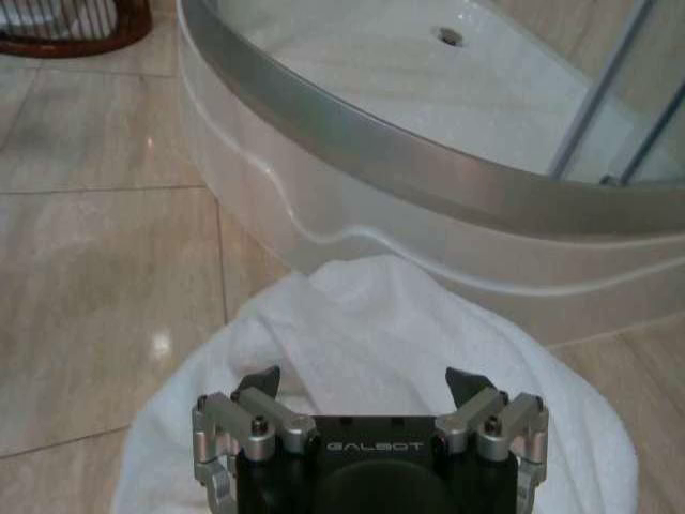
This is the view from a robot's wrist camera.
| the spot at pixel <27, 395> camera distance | 31.1 centimeters |
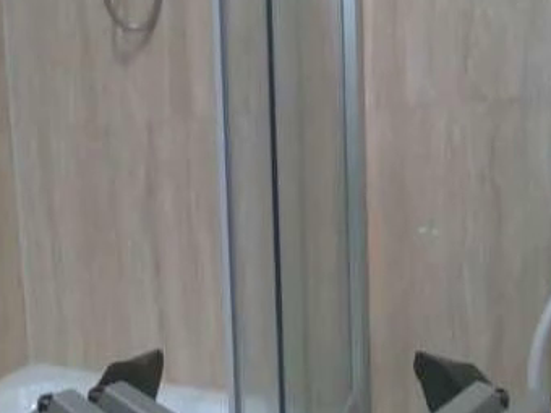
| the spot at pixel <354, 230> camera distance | 94.8 centimeters |
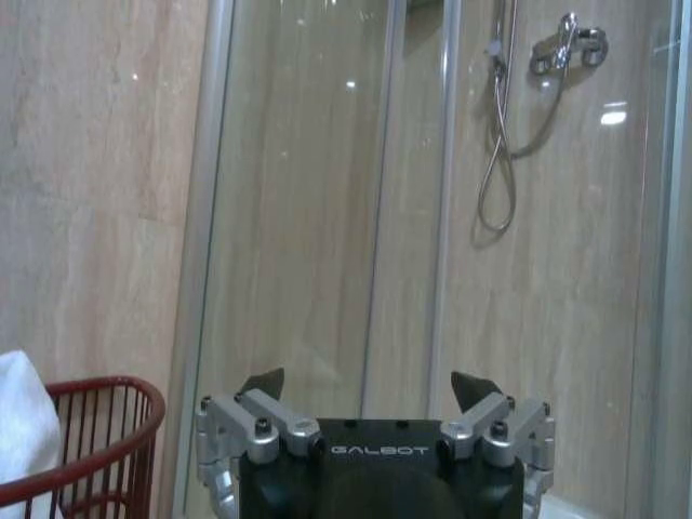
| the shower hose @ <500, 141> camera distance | 113.9 centimeters |
